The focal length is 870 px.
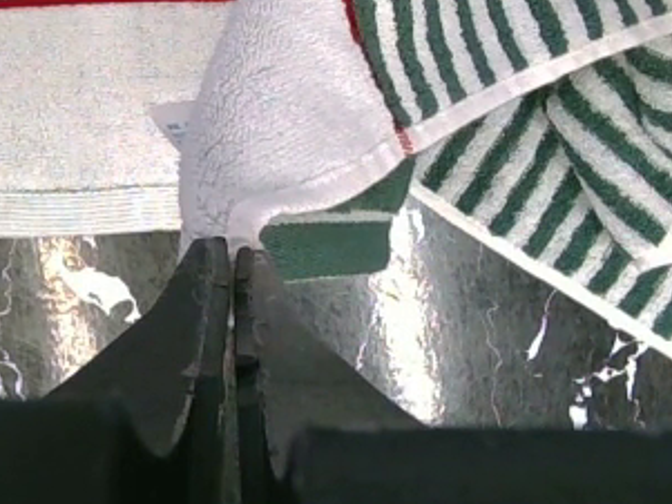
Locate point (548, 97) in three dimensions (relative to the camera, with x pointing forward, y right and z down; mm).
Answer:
(332, 79, -59)

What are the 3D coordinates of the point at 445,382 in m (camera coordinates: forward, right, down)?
(0.364, 0.043, 0.052)

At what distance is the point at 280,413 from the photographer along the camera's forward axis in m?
0.078

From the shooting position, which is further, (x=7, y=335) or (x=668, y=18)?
(x=7, y=335)

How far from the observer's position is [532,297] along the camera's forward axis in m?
0.362

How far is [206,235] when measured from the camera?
0.161m

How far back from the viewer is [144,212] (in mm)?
332

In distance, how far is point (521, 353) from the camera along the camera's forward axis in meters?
0.366

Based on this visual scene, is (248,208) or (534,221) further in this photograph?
(534,221)

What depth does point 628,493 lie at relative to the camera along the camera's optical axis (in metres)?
0.034

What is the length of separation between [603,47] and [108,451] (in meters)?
0.263

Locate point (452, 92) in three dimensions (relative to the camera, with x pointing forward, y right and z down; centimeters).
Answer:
(23.1, 3.1, -4.2)

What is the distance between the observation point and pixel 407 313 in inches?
14.01

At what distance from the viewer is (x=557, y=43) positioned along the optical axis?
0.262 meters

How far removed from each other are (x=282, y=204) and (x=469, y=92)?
9.6 cm

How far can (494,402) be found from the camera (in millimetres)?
369

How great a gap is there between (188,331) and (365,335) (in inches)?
10.15

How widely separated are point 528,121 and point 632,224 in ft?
0.177

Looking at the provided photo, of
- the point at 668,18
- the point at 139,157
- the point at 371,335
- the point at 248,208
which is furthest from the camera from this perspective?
the point at 371,335

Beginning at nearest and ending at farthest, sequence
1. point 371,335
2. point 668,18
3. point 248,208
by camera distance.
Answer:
point 248,208
point 668,18
point 371,335

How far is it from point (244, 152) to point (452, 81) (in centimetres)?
8.7

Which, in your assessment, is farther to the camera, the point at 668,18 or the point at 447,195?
the point at 447,195

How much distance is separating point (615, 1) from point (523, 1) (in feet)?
0.118
